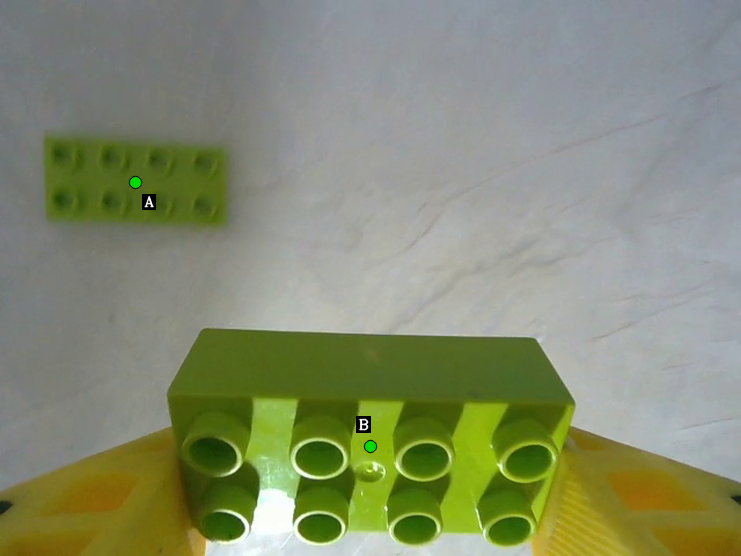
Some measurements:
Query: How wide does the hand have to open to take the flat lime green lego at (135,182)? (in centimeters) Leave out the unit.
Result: 3.0
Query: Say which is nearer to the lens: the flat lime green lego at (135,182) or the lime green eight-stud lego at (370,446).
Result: lime green eight-stud lego
